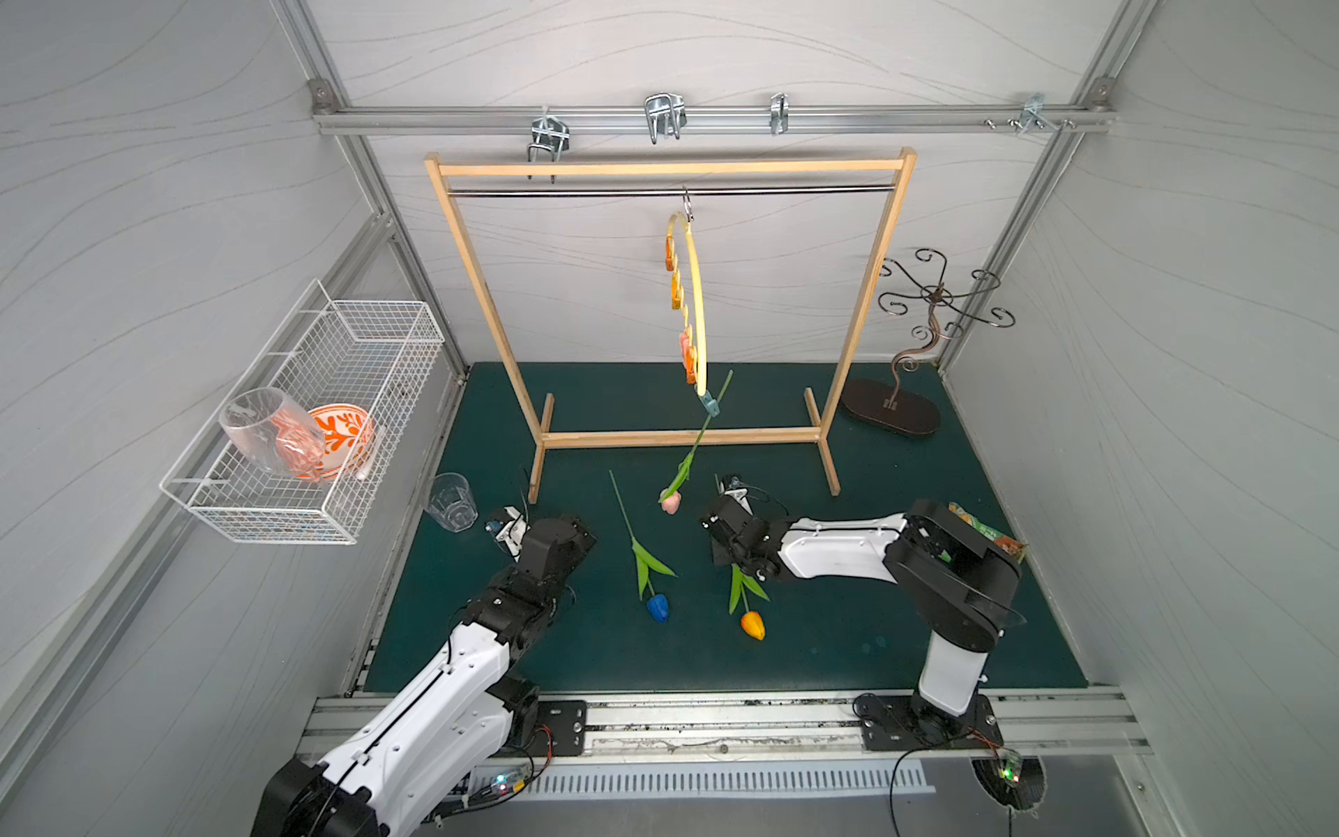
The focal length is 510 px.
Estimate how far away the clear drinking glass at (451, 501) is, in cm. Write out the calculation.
Edges: (451, 471), (451, 531)
Physical span ~ 11.2 cm
Apparent span = 531 - 471 = 60 px
Depth = focal length * physical span / apparent span = 510 * 11.2 / 60 = 95.2 cm
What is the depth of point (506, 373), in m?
0.90
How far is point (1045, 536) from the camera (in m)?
0.95
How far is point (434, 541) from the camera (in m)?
0.94
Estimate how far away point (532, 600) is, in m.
0.63
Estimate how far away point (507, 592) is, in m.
0.64
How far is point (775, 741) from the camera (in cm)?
74.3
